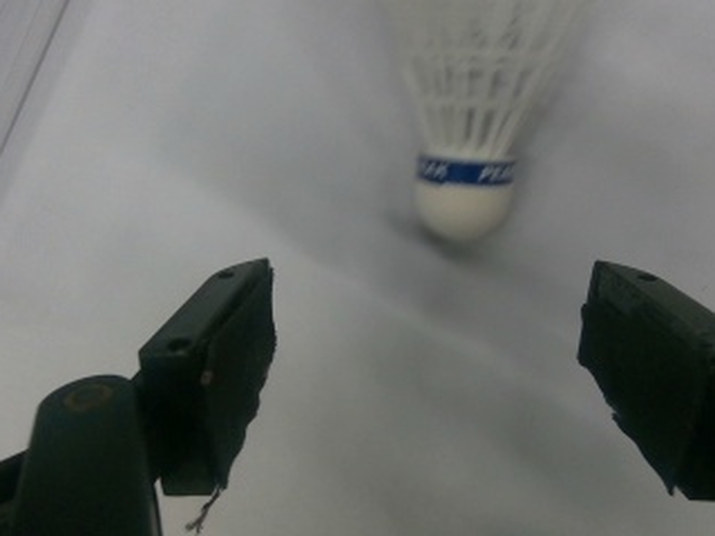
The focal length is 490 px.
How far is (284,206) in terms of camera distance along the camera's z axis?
0.150m

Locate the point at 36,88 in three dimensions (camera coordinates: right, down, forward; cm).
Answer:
(-10.1, -5.7, 15.7)

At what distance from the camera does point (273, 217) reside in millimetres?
150

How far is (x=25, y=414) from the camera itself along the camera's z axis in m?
0.164

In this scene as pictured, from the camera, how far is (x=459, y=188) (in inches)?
4.69

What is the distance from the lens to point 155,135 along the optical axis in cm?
15.3

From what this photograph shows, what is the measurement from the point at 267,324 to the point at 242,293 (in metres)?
0.014

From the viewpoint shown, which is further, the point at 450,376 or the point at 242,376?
the point at 450,376

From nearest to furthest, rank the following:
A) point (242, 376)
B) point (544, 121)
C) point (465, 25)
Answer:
point (242, 376), point (465, 25), point (544, 121)

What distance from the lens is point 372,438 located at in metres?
0.150

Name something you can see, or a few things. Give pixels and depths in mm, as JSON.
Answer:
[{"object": "white feathered shuttlecock", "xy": [472, 144], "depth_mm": 116}]

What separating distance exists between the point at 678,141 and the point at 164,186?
15.4 centimetres

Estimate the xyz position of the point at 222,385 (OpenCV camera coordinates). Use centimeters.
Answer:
(-2.0, 1.7, 7.3)

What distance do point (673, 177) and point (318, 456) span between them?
13.5cm

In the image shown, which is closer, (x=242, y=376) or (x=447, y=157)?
(x=242, y=376)

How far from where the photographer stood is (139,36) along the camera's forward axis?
15.2cm

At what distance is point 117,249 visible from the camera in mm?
157

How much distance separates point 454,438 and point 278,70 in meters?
0.124
